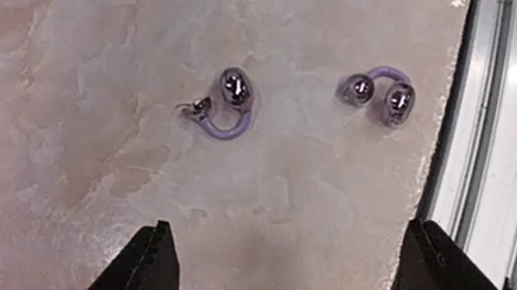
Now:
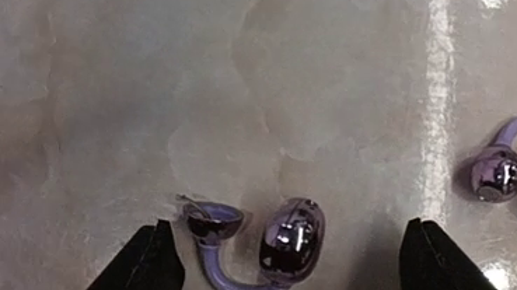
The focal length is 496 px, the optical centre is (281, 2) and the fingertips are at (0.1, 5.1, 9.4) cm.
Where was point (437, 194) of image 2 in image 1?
[327, 95]
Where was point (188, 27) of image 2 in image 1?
out of view
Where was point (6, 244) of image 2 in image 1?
[90, 73]
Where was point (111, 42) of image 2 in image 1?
out of view
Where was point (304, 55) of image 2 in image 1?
[274, 9]
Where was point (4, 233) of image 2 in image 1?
[91, 67]
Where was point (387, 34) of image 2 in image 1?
[321, 8]
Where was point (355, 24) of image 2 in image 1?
[305, 0]
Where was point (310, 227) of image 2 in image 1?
[248, 82]
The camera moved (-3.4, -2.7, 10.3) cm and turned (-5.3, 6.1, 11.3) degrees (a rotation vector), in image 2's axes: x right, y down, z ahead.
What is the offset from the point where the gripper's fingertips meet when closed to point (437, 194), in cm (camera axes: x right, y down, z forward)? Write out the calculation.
In image 1: (327, 95)
Lens distortion: too large to triangulate
Depth by eye ≈ 10.4 cm
Right of the camera ≈ 3.6 cm
Down from the camera ≈ 4.4 cm
Offset = (right, down, depth) - fingertips = (3.6, 4.4, 10.4) - (0.1, 5.1, 9.4) = (3.5, -0.7, 1.0) cm
Would closing now pinch that exact spot? maybe
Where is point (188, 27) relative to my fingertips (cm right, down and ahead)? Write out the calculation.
In image 1: out of view, so can't triangulate
Depth by eye ≈ 12.0 cm
Right of the camera = (x - centre x) · depth / focal length = (188 - 281) · 12.0 / 496 = -2.2 cm
Down from the camera = (y - centre y) · depth / focal length = (27 - 2) · 12.0 / 496 = 0.6 cm
Offset = (right, down, depth) - fingertips = (-2.2, 0.6, 12.0) - (0.1, 5.1, 9.4) = (-2.3, -4.5, 2.6) cm
Would closing now pinch that exact spot? no
